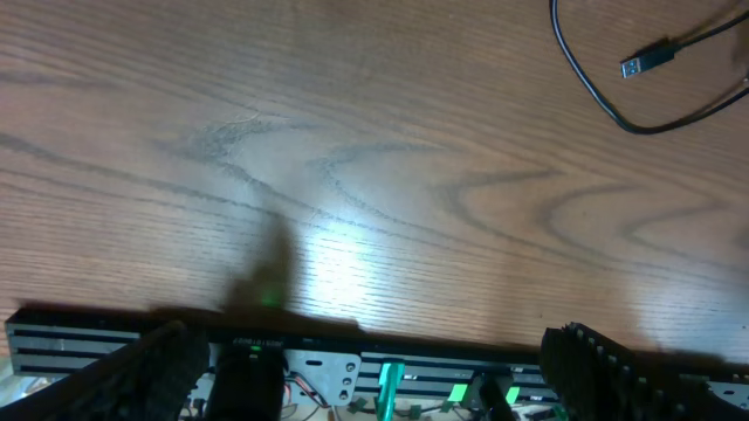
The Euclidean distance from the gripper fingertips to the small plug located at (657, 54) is 35 cm.
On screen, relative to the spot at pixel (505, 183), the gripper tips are lower.
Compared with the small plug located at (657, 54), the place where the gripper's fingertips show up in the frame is lower.
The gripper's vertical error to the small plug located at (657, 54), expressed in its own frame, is 5 cm up.
